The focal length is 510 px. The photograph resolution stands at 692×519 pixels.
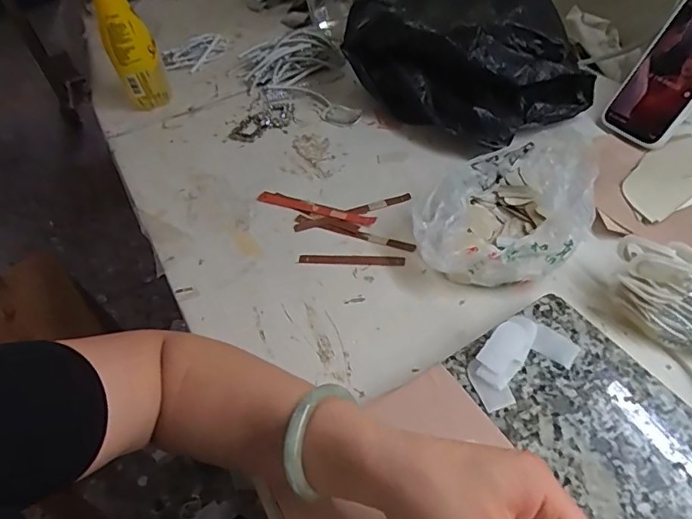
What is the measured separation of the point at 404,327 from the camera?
1.511 ft

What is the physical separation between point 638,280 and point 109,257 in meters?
1.469

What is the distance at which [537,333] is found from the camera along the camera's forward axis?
0.412 m

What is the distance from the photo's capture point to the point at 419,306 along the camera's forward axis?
0.475 m

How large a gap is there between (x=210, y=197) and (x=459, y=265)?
1.043 feet

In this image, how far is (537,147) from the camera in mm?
522

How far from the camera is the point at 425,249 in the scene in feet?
1.519

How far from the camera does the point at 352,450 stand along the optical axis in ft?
0.895

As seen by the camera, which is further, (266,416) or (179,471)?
(179,471)

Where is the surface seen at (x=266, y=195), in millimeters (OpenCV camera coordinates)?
(-94, -75, 598)

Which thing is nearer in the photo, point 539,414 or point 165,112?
point 539,414

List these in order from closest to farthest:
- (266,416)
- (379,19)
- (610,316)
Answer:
(266,416)
(610,316)
(379,19)

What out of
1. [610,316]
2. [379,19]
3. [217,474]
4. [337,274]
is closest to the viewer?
[610,316]

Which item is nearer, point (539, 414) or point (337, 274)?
point (539, 414)

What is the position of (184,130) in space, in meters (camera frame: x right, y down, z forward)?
(-0.226, -0.180, 0.717)

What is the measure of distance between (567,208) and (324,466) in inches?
12.26

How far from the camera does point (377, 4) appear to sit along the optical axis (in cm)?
63.6

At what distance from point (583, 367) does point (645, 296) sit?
0.084 m

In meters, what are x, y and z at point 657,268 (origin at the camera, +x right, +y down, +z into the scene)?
(0.245, 0.007, 0.397)

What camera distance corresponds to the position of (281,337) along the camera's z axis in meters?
0.475

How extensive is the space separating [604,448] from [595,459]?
0.011 m

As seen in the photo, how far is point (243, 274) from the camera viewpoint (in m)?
0.530

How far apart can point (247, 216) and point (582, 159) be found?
0.355 meters
